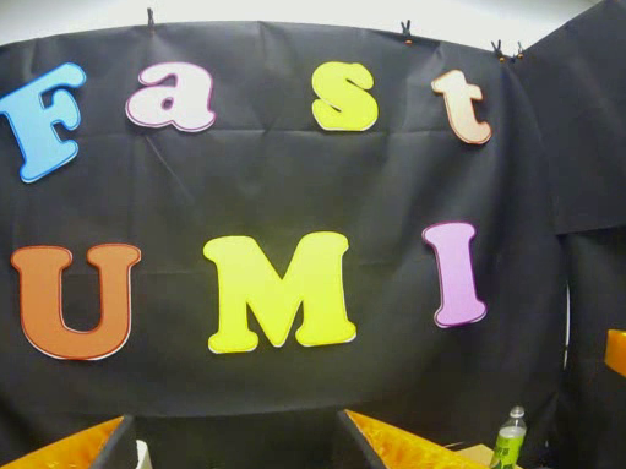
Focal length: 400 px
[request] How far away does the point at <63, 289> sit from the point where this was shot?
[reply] Around 0.735 meters.
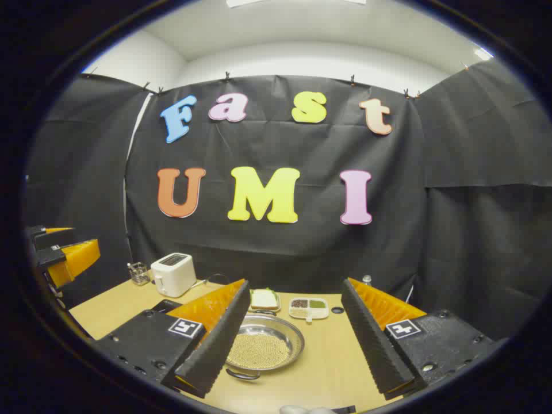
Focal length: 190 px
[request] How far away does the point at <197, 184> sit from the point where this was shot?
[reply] Around 0.940 meters.
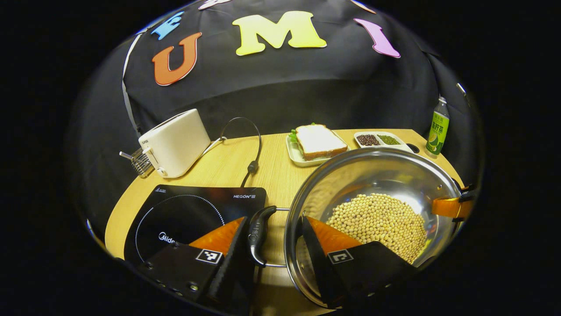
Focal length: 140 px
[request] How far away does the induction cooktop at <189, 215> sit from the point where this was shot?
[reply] Around 0.158 meters.
